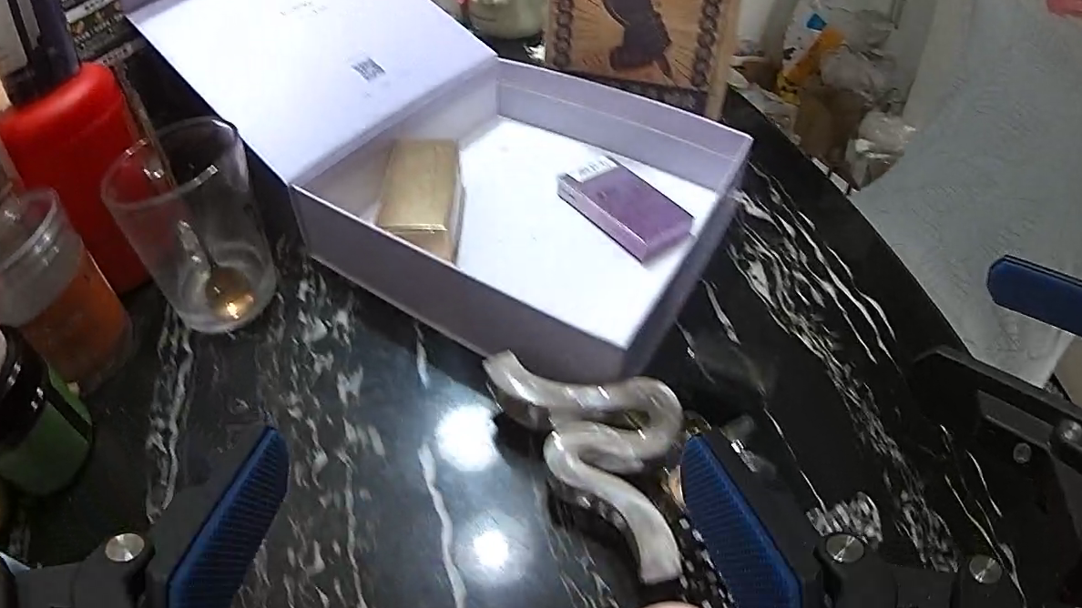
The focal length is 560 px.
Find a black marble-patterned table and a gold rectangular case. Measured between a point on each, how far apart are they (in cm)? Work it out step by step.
Black marble-patterned table: at (337, 573), depth ≈ 22.0 cm
Gold rectangular case: at (421, 200), depth ≈ 33.5 cm
Difference across the image ≈ 18.1 cm
Depth difference = 33.5 - 22.0 = 11.5 cm
Distance = √(difference across the image² + depth difference²) = √(18.1² + 11.5²) = 21.4 cm
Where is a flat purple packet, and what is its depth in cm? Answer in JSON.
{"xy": [626, 200], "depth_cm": 36.3}
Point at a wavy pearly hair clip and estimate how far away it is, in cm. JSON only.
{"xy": [606, 464], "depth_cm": 22.4}
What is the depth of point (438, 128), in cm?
42.1
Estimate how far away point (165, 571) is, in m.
0.063
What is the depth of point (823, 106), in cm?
159.1
